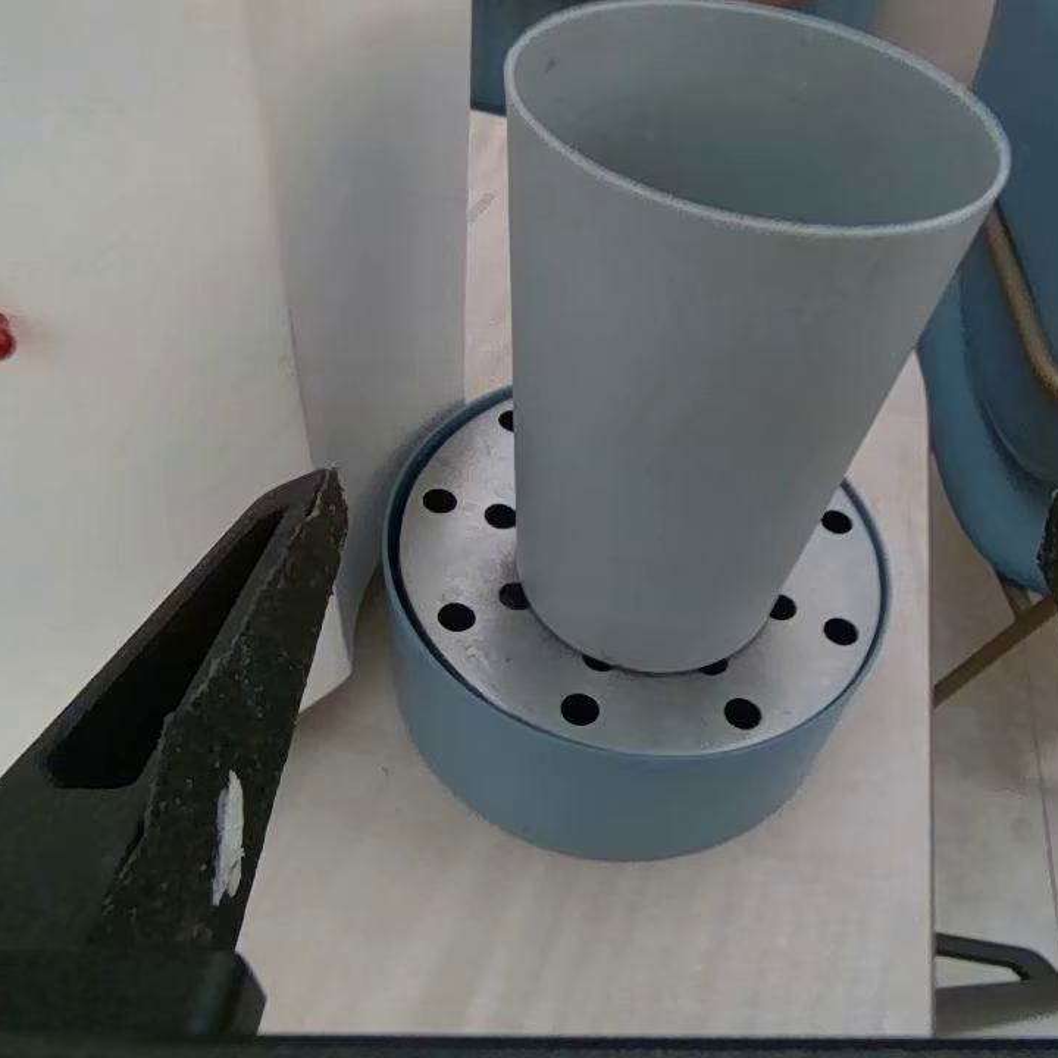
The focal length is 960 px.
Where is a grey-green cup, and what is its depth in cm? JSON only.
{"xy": [760, 166], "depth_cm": 19.0}
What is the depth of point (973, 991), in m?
0.761
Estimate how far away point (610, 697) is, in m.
0.206
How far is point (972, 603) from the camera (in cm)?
112.2
